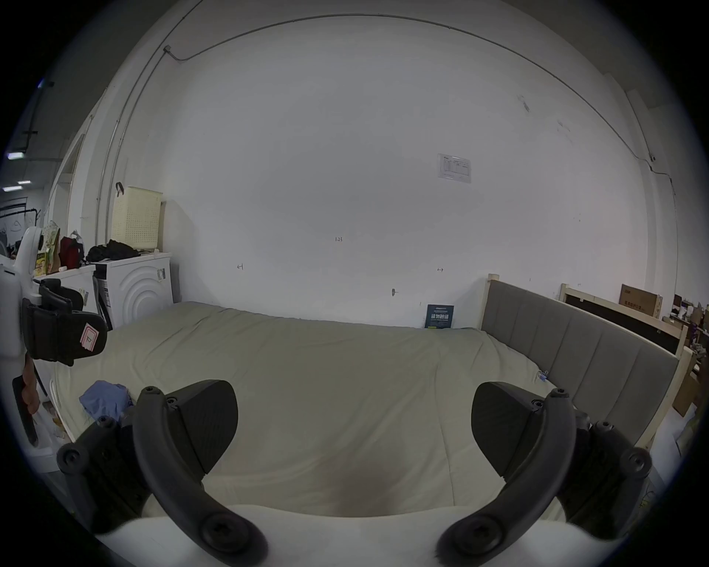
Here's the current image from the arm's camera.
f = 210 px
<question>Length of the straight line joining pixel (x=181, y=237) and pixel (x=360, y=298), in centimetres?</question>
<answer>about 143.0 cm</answer>
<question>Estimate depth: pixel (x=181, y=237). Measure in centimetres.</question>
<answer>about 122.1 cm</answer>
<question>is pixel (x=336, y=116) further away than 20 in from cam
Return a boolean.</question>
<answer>true</answer>
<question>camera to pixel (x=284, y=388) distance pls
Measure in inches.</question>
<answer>about 22.1 in</answer>
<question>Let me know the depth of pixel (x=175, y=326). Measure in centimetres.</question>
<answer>about 79.3 cm</answer>
